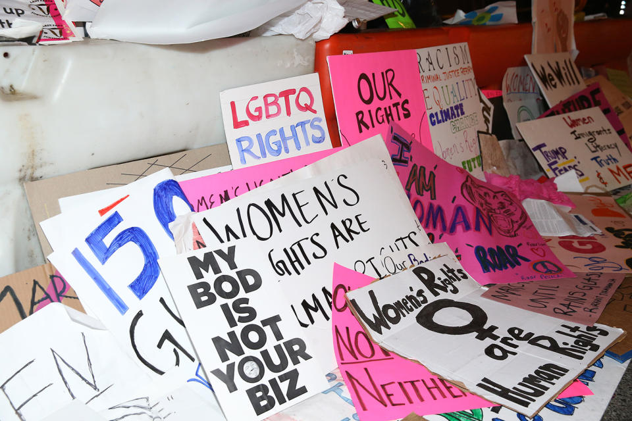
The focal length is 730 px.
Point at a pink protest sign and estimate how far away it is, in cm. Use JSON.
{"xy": [473, 218], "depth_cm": 218.7}
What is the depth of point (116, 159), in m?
1.782
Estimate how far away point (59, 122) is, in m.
1.672
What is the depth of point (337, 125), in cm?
219.3
